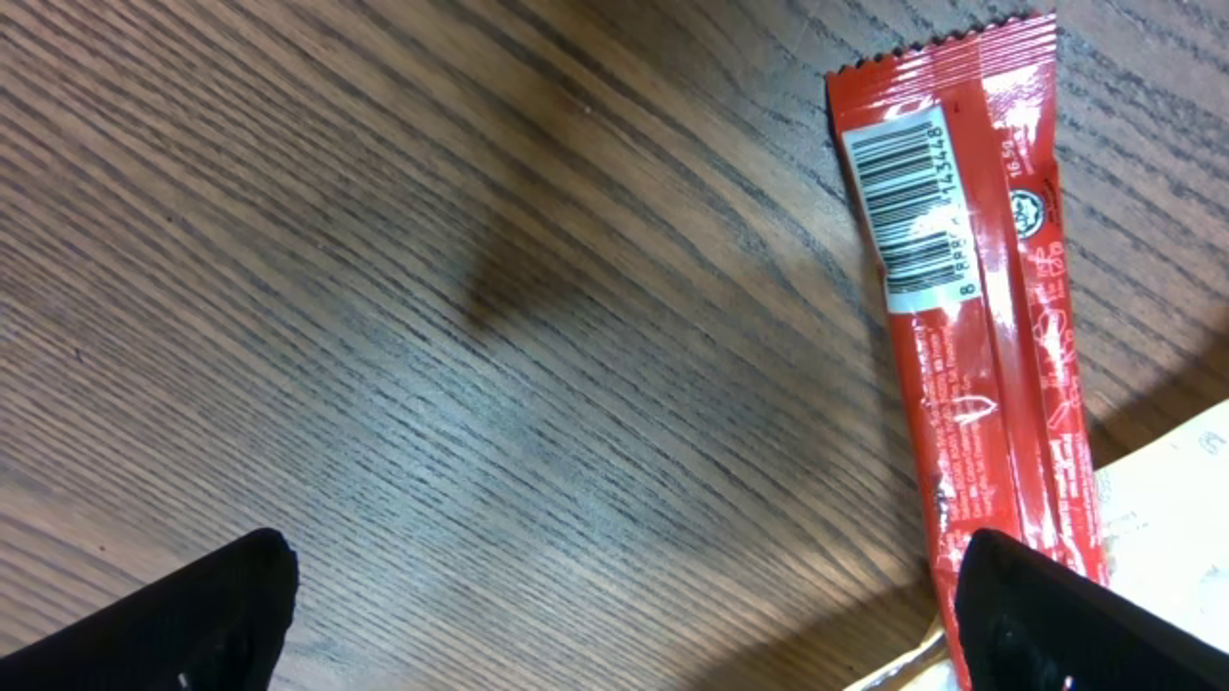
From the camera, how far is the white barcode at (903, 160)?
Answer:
Estimated at 0.103 m.
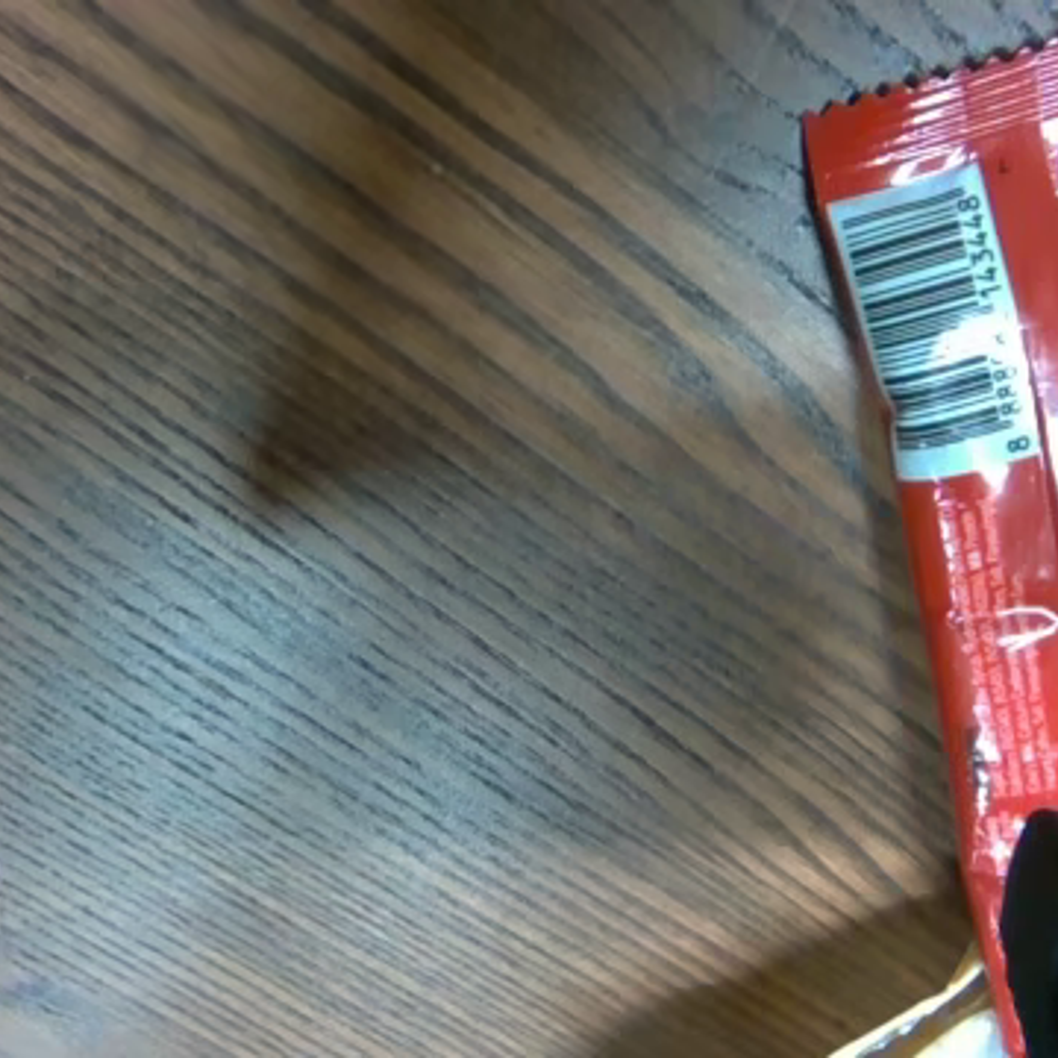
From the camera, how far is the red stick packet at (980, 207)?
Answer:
Estimated at 0.101 m.
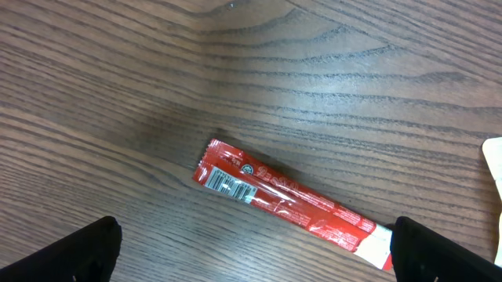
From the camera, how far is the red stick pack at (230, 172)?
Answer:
Estimated at 0.168 m.
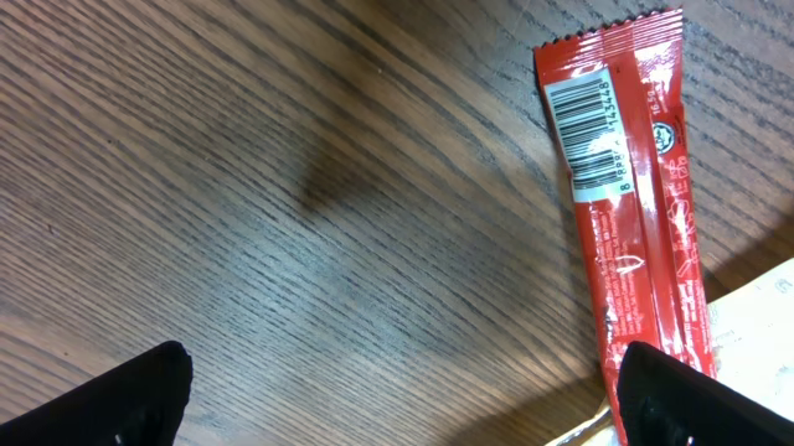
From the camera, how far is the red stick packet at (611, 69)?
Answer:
Estimated at 0.100 m.
